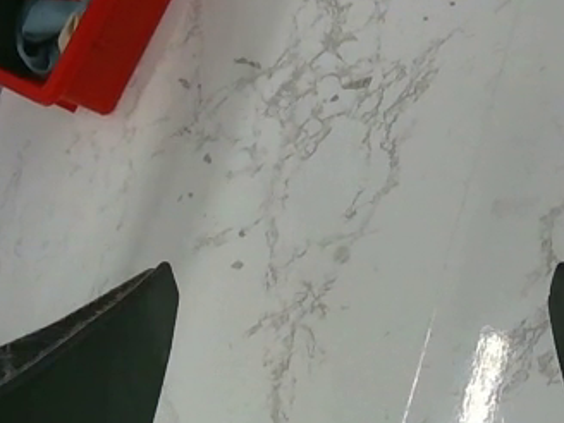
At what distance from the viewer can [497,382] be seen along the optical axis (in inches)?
15.40

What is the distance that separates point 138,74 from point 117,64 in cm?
2.5

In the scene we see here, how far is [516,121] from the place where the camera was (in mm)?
429

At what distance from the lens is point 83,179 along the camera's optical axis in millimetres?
671

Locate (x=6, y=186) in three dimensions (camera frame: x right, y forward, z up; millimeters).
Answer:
(-286, 742, 27)

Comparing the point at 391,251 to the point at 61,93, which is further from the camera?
the point at 61,93

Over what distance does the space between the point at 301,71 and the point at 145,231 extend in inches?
7.63

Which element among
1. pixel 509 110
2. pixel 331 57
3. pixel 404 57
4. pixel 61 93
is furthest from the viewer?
pixel 61 93

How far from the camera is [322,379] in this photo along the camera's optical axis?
461 millimetres

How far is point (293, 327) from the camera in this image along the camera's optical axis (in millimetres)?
486

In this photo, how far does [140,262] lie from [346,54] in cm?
24.8

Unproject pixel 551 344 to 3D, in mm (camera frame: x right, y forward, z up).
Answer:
(157, 379, -78)

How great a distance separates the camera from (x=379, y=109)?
49.5 cm

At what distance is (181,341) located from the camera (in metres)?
0.543

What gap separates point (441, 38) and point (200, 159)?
0.752ft

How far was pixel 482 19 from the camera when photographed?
46.5cm

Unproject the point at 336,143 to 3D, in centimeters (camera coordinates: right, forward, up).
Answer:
(4.2, 51.0, 5.2)

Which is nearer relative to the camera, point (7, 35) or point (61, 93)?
point (61, 93)

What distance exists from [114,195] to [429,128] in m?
0.311

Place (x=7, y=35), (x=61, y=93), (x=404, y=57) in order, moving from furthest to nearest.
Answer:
(x=7, y=35)
(x=61, y=93)
(x=404, y=57)

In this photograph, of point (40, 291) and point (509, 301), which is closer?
point (509, 301)

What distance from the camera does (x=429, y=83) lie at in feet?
1.563

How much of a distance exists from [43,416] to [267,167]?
1.480 feet
